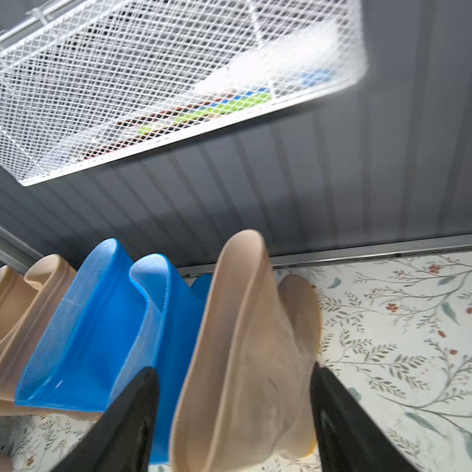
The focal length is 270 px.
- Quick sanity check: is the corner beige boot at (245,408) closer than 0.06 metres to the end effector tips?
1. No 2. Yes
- 1
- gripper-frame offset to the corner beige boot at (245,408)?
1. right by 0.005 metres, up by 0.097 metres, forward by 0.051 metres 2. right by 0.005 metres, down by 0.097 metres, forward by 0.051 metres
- 2
